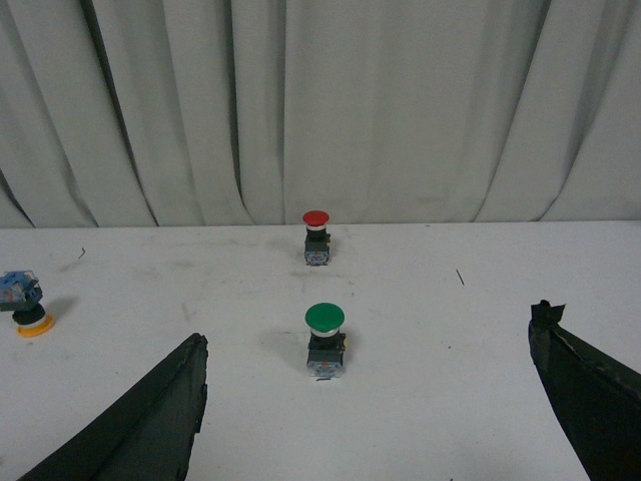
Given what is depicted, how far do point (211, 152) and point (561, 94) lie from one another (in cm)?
51.3

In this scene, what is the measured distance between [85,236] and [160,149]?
0.725 ft

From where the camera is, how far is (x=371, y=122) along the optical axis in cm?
58.8

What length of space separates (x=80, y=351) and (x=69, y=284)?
15.8cm

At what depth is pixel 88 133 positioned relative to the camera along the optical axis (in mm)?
605

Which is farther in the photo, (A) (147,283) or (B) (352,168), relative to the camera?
(B) (352,168)

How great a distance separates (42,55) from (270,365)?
1.696ft

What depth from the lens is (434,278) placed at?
1.854 ft

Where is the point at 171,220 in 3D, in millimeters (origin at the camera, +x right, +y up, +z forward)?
(-265, 43, 705)

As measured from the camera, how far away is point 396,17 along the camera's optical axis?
0.509 m

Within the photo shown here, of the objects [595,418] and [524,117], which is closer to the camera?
[595,418]

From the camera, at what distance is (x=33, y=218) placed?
2.327ft

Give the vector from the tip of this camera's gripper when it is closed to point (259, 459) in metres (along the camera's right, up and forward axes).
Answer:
(-0.061, -0.163, 0.243)

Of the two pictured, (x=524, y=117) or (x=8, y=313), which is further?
(x=524, y=117)

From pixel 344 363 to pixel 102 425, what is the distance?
0.384 metres

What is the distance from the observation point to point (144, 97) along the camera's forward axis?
57.6cm

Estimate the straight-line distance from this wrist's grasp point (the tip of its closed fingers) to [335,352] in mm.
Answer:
306

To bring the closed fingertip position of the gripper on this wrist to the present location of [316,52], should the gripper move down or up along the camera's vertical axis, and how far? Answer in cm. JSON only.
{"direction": "up", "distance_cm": 28.0}

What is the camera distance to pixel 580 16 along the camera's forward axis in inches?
19.50

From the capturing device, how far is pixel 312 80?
0.549 metres

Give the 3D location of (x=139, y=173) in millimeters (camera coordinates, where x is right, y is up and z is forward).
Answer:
(-295, 117, 646)

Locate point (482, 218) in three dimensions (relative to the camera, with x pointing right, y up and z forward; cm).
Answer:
(28.1, 4.6, 69.4)

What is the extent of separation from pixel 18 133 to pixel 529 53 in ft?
2.500

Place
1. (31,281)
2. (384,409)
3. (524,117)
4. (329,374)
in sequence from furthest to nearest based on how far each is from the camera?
(524,117) → (31,281) → (329,374) → (384,409)

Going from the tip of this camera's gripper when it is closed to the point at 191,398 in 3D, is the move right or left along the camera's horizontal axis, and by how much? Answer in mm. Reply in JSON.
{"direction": "left", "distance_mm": 37}

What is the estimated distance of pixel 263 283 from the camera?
56.4cm

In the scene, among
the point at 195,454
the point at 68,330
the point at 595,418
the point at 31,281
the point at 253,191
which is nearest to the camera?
the point at 595,418
